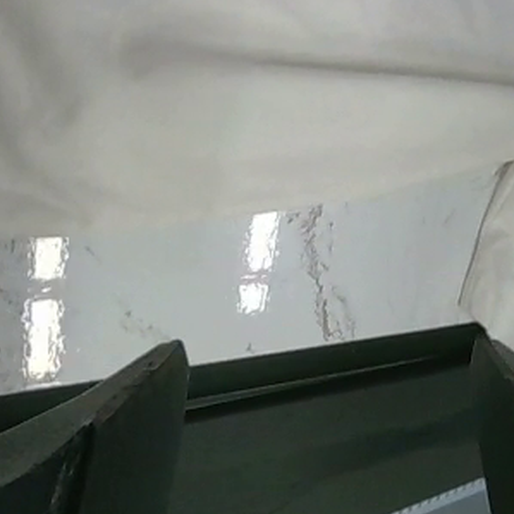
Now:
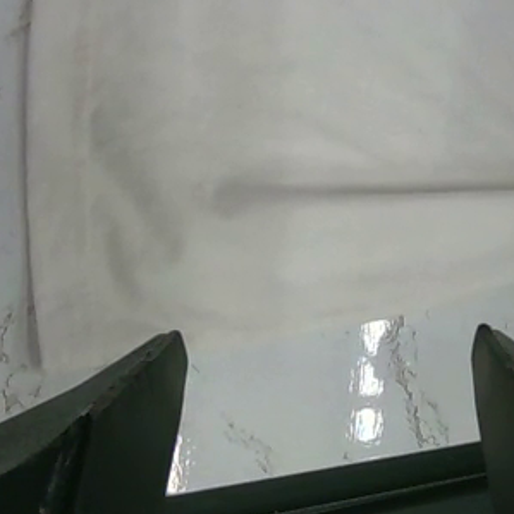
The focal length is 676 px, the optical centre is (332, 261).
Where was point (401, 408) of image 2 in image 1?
[310, 300]
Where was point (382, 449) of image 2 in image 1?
[284, 340]
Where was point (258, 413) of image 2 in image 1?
[159, 302]
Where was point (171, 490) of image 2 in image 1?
[57, 382]
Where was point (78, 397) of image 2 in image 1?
on the gripper
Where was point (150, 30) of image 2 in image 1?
out of view
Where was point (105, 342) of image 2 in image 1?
out of view
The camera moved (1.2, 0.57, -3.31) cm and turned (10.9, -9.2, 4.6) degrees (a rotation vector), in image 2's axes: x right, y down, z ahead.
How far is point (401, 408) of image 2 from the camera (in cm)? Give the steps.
Same point in image 1: (310, 300)
Lens distortion: small
Corrected for the turn = (310, 300) rotated by (-10.9, 9.2, -4.6) degrees = (429, 430)
Disparity in x = 429 − 401 = 28 px
Pixels from centre = 429 − 332 = 97 px
Depth = (focal length × move right − pixels from centre × move ahead) / disparity = (676 × 1.2 − 97 × (-3.31)) / 28 = (811.2 − (-321.07)) / 28 = 1132.27 / 28 = 40.4 cm
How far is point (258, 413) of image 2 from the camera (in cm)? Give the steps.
Same point in image 1: (159, 302)
Lens distortion: small
Corrected for the turn = (159, 302) rotated by (-10.9, 9.2, -4.6) degrees = (277, 441)
Disparity in y = 441 − 413 = 28 px
Pixels from centre = 441 − 261 = 180 px
Depth = (focal length × move down − pixels from centre × move ahead) / disparity = (676 × 0.57 − 180 × (-3.31)) / 28 = (385.32 − (-595.8)) / 28 = 981.12 / 28 = 35.0 cm
